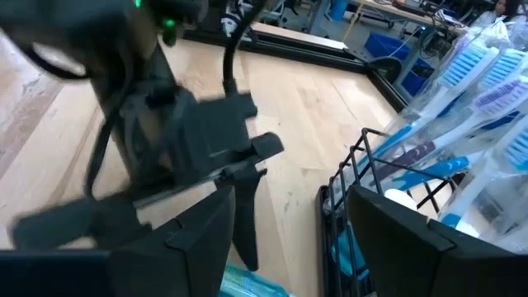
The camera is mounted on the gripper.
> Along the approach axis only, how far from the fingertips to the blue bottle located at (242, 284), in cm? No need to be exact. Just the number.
4
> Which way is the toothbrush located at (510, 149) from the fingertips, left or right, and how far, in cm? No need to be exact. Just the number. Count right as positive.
10
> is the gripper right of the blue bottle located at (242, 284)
Yes
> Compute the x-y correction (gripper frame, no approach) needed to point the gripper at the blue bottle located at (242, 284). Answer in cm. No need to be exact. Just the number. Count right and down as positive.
(-3, 9)
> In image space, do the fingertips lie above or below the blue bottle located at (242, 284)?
Above
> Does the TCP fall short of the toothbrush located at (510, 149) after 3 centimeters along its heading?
No
